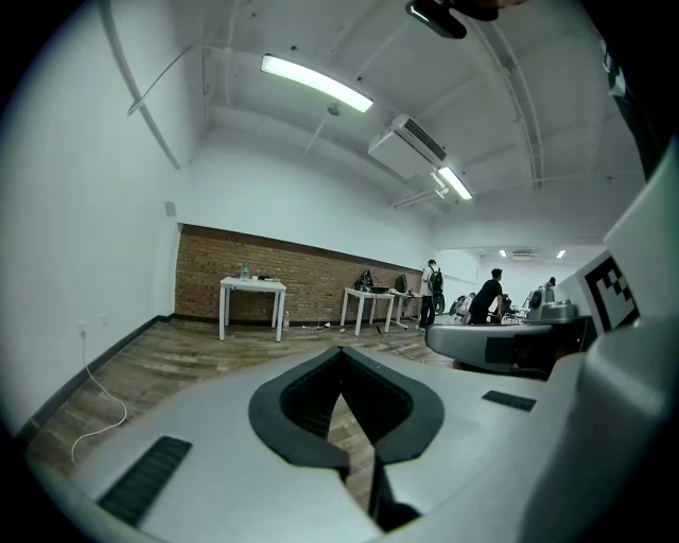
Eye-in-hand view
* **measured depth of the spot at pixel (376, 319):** 3.47 meters
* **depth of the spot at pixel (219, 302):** 2.09 meters
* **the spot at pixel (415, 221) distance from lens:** 3.77 meters
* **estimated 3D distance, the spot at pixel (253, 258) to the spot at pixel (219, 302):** 0.86 meters
